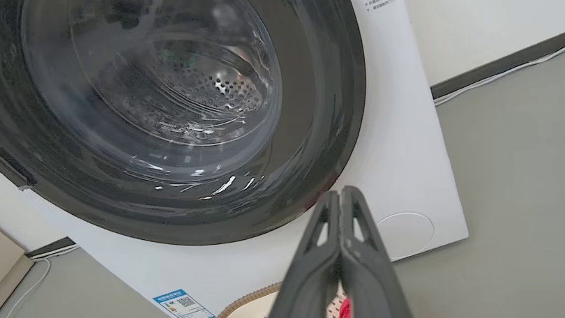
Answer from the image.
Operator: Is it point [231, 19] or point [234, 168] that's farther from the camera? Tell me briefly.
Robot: It would be point [234, 168].
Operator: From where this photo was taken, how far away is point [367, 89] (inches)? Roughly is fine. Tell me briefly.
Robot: Somewhere near 16 in.
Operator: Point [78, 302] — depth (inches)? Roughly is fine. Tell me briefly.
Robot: The camera is 42 in from point [78, 302].
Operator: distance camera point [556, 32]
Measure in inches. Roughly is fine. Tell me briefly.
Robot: 29 in.
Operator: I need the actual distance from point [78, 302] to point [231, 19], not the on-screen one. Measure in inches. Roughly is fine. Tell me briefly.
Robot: Approximately 40 in.
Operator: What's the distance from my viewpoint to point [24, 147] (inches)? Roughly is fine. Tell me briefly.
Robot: Around 18 in.
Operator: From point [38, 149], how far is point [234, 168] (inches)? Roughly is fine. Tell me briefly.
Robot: About 9 in apart.
